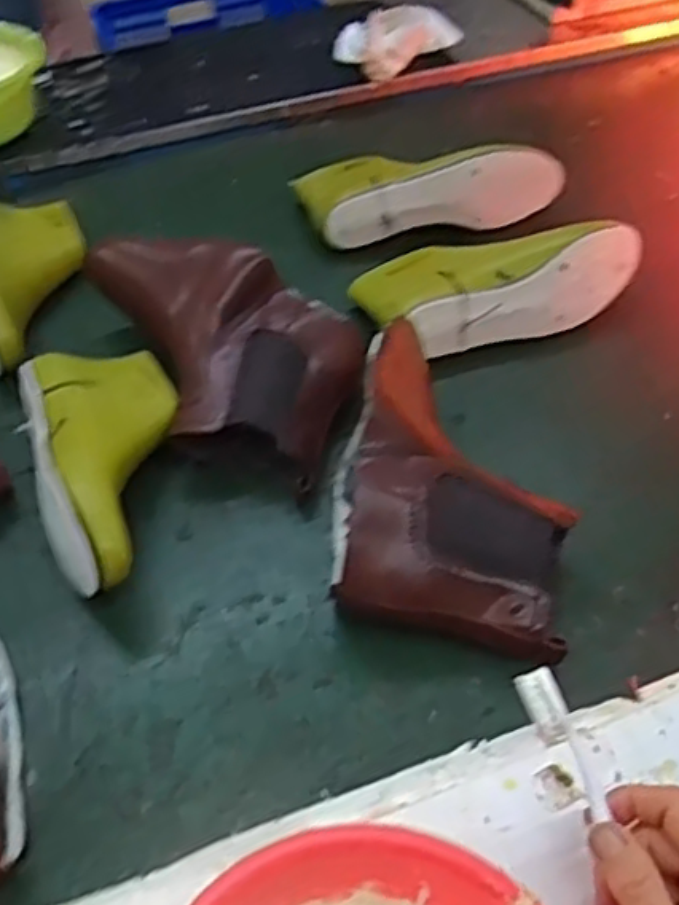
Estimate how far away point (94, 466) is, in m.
0.62
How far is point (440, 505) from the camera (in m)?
0.57
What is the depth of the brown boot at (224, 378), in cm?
71.7
